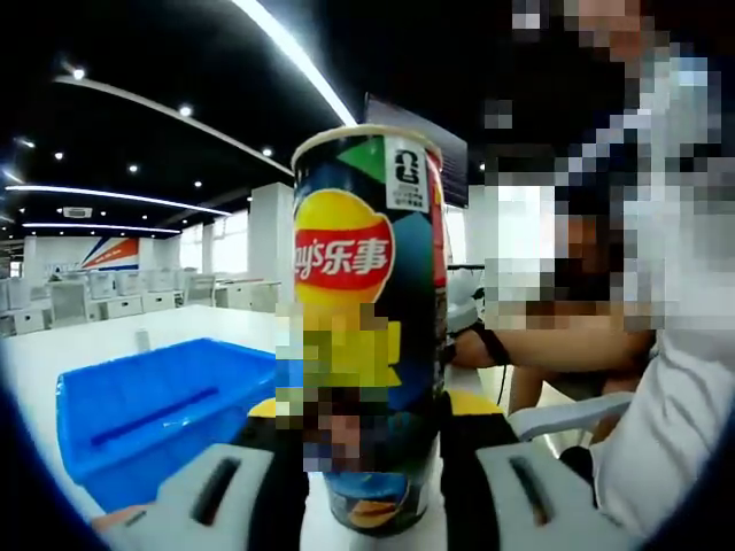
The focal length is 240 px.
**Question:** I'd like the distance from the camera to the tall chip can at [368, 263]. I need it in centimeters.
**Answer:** 7.5 centimeters.

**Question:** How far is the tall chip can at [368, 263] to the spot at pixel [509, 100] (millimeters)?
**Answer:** It comes to 3371 millimeters.

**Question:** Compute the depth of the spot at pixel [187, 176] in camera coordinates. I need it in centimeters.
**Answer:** I'd estimate 325.4 centimeters.

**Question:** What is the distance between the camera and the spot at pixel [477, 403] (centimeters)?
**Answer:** Roughly 8.5 centimeters from the viewpoint.

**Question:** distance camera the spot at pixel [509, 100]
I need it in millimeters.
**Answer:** Approximately 2002 millimeters.

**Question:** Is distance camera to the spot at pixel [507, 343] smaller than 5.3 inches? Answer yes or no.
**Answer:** No.

